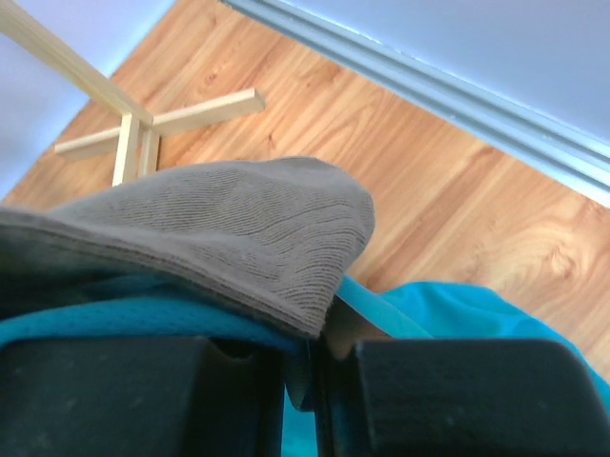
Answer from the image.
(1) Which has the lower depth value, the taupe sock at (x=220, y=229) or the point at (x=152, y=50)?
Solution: the taupe sock at (x=220, y=229)
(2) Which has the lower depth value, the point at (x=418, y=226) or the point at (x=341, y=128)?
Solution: the point at (x=418, y=226)
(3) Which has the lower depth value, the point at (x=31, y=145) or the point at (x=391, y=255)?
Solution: the point at (x=391, y=255)
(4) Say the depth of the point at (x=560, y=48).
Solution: 25.0 centimeters
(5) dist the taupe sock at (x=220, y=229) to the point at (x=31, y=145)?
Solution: 51.7 centimeters
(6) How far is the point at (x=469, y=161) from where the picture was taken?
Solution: 29.4 centimeters
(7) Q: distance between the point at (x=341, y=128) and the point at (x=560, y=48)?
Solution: 17.1 centimeters
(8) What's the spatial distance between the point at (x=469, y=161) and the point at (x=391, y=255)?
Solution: 9.9 centimeters
